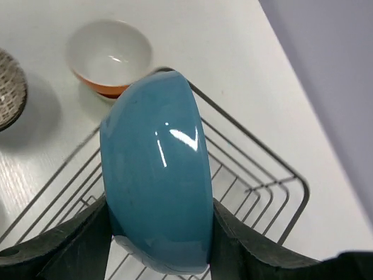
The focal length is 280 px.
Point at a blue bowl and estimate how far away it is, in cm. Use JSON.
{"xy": [157, 171], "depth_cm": 11.7}
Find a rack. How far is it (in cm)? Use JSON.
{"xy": [263, 192], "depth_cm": 45.7}
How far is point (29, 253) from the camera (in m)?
0.075
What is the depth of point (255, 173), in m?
0.459
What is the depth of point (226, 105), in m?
0.468
